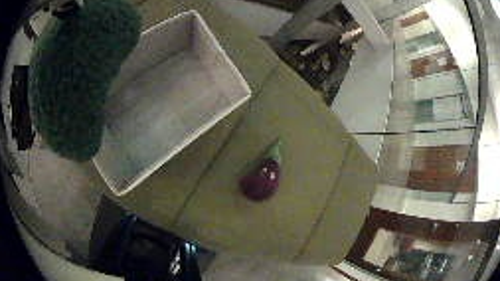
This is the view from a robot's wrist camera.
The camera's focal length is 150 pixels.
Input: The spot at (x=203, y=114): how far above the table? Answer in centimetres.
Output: The spot at (x=203, y=114) is 1.9 cm above the table.
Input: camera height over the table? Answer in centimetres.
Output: The camera is 45.3 cm above the table.
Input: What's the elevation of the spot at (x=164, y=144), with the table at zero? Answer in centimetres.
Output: The spot at (x=164, y=144) is 1.7 cm above the table.
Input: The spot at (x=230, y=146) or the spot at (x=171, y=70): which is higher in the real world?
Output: The one that's higher is the spot at (x=171, y=70).
